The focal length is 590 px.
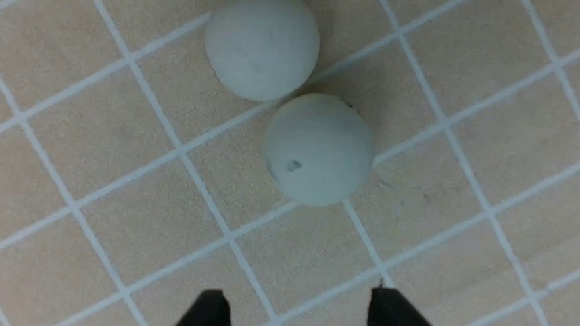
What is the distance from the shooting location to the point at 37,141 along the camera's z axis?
23.0cm

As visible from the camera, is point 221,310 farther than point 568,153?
No

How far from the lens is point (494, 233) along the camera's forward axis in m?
0.236

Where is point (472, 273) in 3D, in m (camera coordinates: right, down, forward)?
(0.073, 0.044, 0.237)

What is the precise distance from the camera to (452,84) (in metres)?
0.232

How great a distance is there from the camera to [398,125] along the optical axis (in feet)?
0.763

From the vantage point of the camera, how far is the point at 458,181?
23.4 cm

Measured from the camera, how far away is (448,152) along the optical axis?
0.766 feet

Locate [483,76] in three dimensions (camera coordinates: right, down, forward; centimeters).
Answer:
(7.5, -3.3, 23.2)

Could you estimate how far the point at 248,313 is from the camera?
0.237 metres

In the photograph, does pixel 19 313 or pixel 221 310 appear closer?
pixel 221 310

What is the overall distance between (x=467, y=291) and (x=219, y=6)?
14.6 cm

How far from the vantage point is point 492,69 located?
232 millimetres

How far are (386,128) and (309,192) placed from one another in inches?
2.00

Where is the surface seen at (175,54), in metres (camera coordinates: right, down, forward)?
(-0.044, -0.042, 0.229)

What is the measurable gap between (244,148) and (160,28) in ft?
0.182

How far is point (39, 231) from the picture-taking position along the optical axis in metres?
0.233

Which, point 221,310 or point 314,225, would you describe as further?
point 314,225

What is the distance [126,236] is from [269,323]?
6.7 centimetres

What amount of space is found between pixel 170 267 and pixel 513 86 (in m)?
0.152

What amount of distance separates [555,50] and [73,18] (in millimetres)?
185
